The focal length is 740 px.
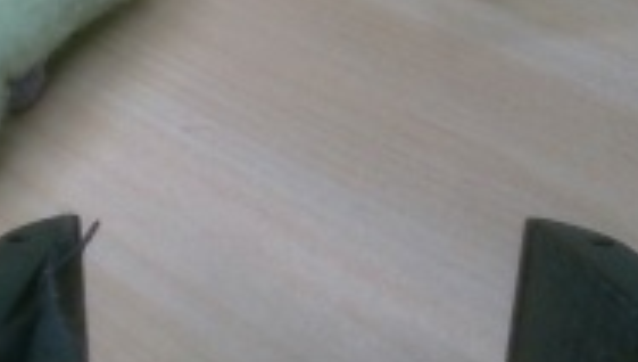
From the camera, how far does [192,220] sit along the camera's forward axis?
0.473 ft

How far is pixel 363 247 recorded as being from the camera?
13.9cm

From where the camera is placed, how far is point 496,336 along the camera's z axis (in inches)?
5.06

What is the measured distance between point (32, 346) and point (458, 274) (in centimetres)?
8.1

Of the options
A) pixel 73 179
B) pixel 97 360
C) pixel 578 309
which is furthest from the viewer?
pixel 73 179

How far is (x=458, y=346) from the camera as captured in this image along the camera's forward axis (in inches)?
5.05

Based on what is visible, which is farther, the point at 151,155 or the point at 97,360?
the point at 151,155

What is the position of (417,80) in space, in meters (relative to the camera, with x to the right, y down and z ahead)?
(0.020, -0.021, 0.157)

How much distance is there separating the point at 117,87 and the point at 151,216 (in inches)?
1.37

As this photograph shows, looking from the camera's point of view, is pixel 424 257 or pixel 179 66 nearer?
pixel 424 257

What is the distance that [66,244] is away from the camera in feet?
0.297

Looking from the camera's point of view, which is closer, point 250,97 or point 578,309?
point 578,309

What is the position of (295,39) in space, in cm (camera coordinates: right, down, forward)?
(-0.6, -3.1, 16.6)

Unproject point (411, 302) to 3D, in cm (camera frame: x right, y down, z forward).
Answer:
(1.6, 2.1, 13.3)

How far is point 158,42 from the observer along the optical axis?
0.168 meters

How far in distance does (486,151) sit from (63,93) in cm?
9.2

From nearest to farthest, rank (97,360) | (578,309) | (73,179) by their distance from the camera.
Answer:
(578,309)
(97,360)
(73,179)

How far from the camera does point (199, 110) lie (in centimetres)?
15.8

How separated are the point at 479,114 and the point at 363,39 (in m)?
0.031

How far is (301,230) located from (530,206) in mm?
42

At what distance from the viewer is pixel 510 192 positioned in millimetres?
143

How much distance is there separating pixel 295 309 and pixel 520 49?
0.072 m

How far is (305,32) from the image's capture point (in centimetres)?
16.6
